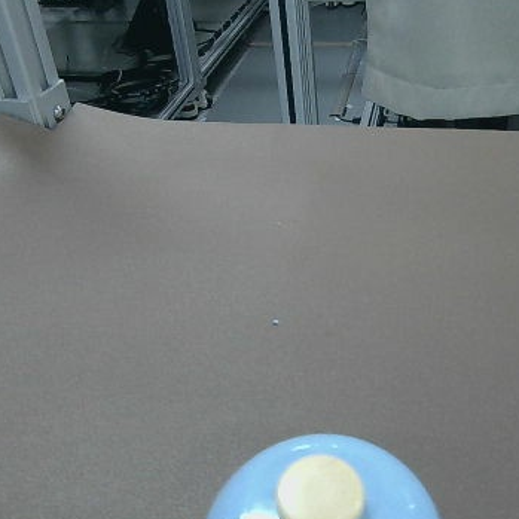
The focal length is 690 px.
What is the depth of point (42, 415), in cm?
23.6
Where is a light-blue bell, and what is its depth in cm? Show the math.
Location: (320, 492)
Endpoints: (219, 493), (427, 493)
Size in the image = 427 − 219 = 208 px
Actual size ≈ 5.1 cm
Depth = focal length × actual size ÷ size in the image = 690 × 5.1 ÷ 208 = 16.9 cm
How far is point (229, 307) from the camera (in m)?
0.279
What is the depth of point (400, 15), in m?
0.932
